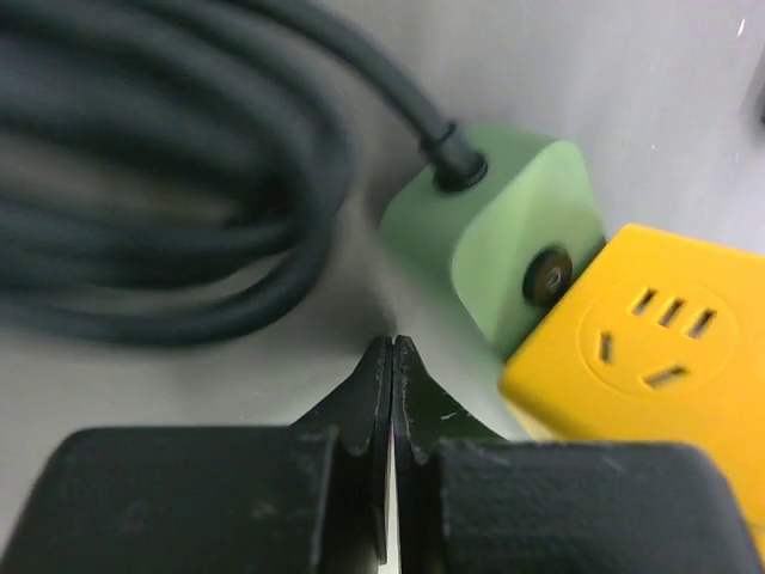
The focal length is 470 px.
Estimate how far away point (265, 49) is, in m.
0.10
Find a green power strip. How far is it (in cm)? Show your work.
Position in the image: (508, 242)
Edge pixels: (442, 288), (575, 147)
Size in the image = √((575 − 442)² + (288 − 147)²) = 194 px
Physical size ≈ 4.5 cm
Depth = focal length × physical size / size in the image = 470 × 4.5 / 194 = 10.9 cm
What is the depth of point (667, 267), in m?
0.11
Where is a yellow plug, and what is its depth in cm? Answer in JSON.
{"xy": [649, 352], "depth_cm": 9.9}
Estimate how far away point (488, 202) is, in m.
0.10
